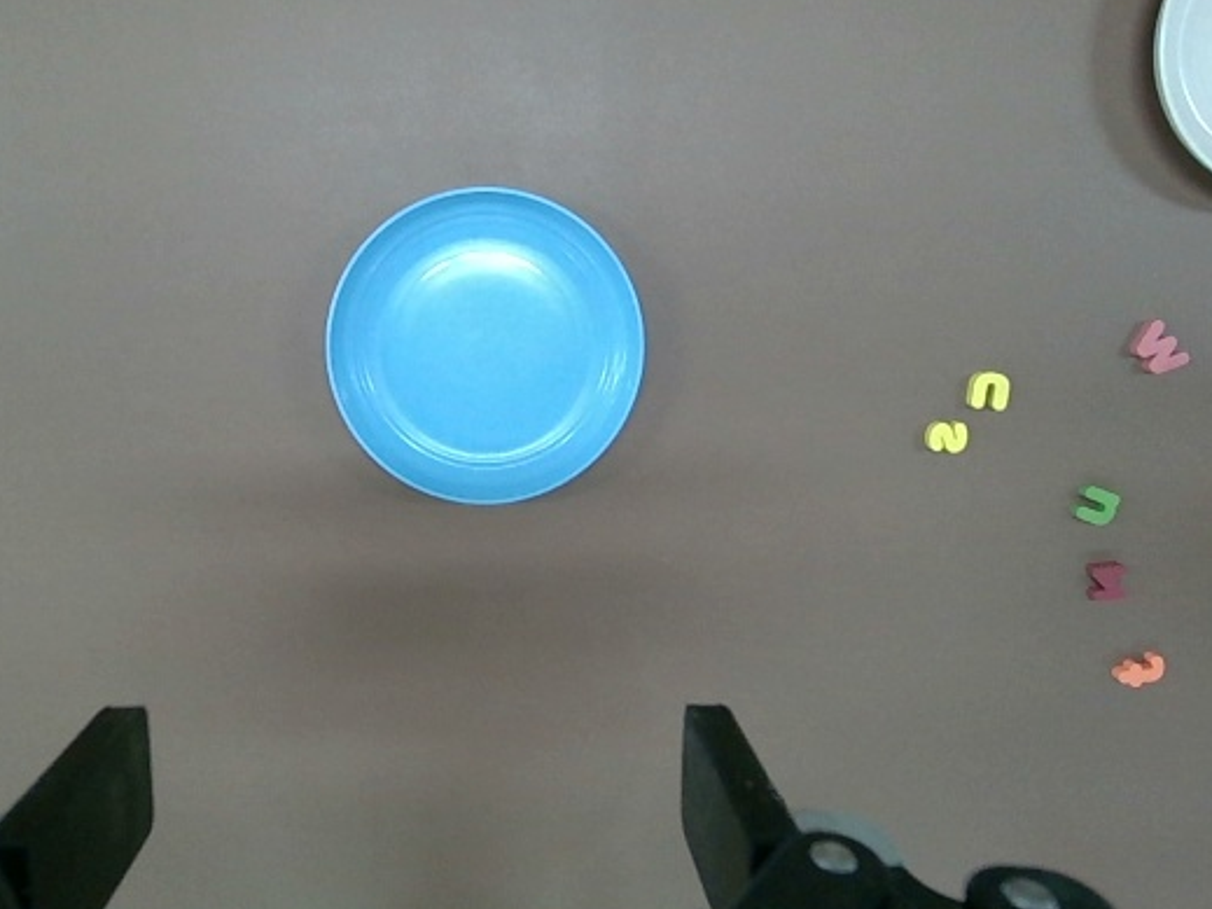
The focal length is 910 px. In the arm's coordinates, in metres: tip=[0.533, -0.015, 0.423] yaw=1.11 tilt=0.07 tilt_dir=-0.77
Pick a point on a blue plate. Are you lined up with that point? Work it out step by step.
Blue plate: at (482, 337)
Going straight down, the gripper lands at: (475, 377)
Offset right in the image ~ 0.004 m
Offset up in the image ~ 0.025 m
Image right, in the arm's axes = (cos(yaw), sin(yaw)) = (cos(1.11), sin(1.11)) = (0.445, 0.896)
Image up, in the arm's axes = (-sin(yaw), cos(yaw)) = (-0.896, 0.445)
Move = offset right * image right + offset up * image up = 0.004 * (0.445, 0.896) + 0.025 * (-0.896, 0.445) = (-0.021, 0.015) m
New position = tip + move = (0.533, -0.015) + (-0.021, 0.015) = (0.512, 0.000) m
Distance to move = sqrt((-0.021)**2 + 0.015**2) = 0.026 m
Lined up (within 0.02 m)? 0.026 >= 0.02, so no
